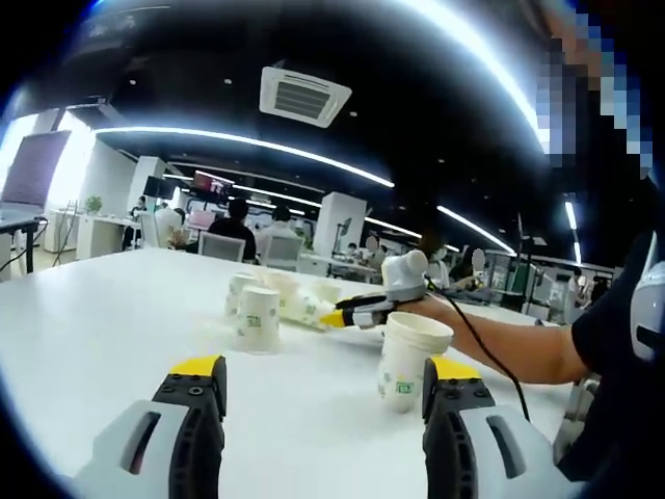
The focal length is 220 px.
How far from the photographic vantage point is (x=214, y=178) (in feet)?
8.739

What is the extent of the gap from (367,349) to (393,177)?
4158 mm

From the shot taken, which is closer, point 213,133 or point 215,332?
point 215,332

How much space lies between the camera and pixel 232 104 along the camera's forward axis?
7.611 ft

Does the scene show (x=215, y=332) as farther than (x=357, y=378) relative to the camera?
Yes

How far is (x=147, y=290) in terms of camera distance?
34.0 centimetres

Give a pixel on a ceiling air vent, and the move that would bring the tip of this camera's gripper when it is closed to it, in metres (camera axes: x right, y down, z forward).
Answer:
(304, 95), offset (-0.267, -1.876, 1.799)

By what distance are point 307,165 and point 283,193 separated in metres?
1.373

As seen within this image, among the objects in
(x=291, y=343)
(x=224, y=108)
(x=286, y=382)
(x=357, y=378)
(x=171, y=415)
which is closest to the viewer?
(x=171, y=415)

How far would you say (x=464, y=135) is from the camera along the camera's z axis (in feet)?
6.710

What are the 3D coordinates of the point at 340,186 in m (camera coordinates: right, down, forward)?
(0.271, -1.848, 5.302)

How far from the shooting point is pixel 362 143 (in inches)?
120.16

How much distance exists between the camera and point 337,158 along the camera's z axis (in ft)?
12.257

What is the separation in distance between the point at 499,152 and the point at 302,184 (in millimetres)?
4593

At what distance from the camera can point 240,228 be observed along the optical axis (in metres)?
2.093

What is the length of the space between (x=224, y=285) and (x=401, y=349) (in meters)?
0.528

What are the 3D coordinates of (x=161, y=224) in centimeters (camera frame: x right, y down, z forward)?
(-160.2, -34.9, 163.8)

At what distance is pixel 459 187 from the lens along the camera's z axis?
343.3 centimetres
